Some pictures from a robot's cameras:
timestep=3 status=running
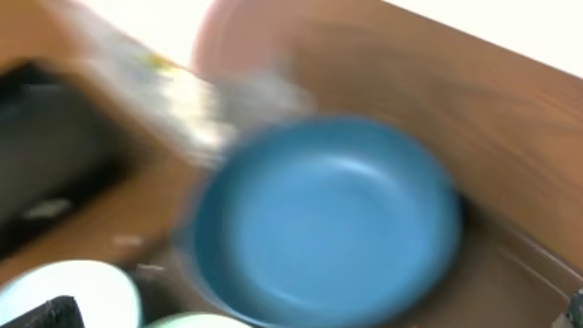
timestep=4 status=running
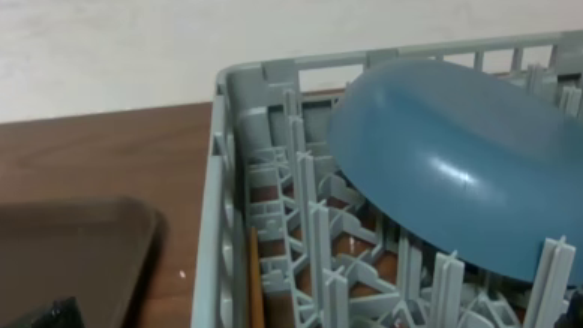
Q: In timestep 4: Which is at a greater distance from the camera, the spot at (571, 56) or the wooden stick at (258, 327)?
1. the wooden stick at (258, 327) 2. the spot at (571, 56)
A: 2
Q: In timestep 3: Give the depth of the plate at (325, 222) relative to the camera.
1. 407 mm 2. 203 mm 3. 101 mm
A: 1
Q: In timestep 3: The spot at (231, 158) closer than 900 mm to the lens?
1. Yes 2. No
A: 1
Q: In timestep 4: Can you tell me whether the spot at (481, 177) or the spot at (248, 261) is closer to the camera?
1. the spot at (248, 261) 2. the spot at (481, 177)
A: 2
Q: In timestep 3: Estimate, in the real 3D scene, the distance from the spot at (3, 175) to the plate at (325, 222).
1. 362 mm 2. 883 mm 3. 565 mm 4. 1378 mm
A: 1
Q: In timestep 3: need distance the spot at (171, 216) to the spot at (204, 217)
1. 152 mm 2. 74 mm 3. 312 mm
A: 2
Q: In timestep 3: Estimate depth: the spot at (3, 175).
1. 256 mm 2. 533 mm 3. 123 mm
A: 2
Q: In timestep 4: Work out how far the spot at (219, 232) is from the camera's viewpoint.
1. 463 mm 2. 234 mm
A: 2
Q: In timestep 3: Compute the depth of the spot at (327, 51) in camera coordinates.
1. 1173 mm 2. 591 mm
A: 2
